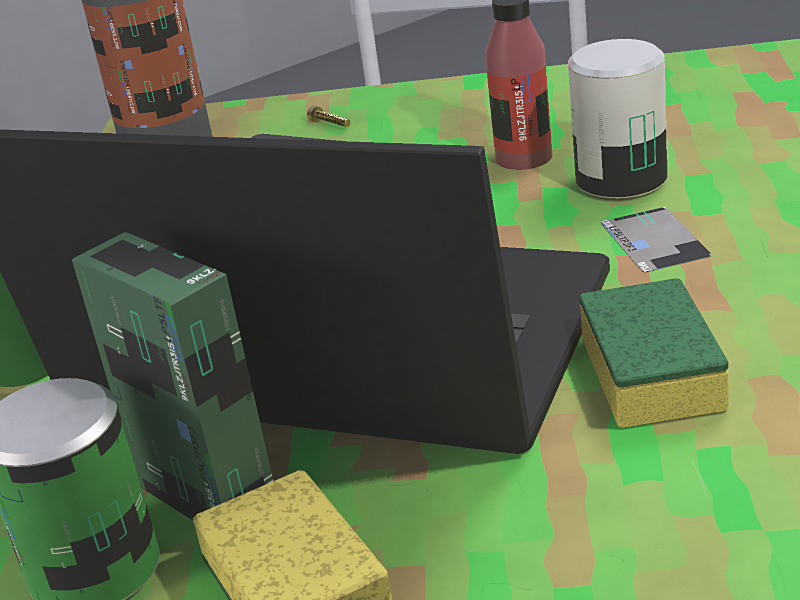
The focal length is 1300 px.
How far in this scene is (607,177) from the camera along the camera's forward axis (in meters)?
1.022

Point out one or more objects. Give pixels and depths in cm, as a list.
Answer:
- box [175,372]: 68.5 cm
- card [655,239]: 97.1 cm

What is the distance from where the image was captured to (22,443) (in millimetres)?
656

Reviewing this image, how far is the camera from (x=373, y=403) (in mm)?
785

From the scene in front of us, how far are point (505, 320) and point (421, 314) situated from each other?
0.049 metres

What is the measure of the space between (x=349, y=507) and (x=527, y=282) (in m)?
0.245

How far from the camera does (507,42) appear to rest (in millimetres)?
1054

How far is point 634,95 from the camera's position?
3.231 feet

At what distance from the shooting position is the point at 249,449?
2.373 feet

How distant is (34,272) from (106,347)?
4.32 inches

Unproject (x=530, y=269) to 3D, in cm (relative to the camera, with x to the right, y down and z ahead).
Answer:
(9.4, -2.2, 93.5)

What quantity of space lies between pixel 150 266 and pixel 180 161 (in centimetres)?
6.2

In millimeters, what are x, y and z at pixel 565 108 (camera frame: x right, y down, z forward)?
(154, -178, 1205)

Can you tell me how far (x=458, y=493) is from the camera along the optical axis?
0.750 metres

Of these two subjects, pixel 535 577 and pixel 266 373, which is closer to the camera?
pixel 535 577

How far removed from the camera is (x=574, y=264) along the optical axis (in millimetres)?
933

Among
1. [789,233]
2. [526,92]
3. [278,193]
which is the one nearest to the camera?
[278,193]

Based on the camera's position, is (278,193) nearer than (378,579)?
No
